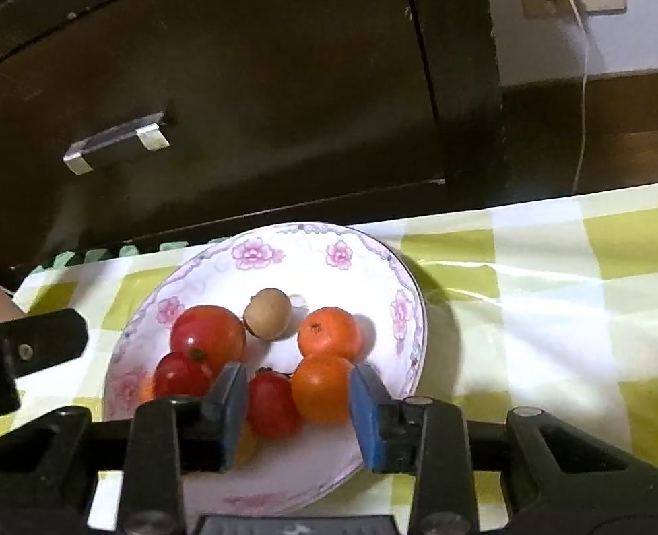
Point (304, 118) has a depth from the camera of 0.34 meters.
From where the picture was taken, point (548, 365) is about 0.23 meters away.
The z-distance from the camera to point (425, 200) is 0.38 meters.
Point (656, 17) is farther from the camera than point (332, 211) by 0.20 meters.
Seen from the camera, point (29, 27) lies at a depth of 0.28 meters.
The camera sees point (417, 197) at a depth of 0.38 meters.
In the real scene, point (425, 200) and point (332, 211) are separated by 0.07 meters, point to point.
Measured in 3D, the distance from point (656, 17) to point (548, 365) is 0.70 meters.
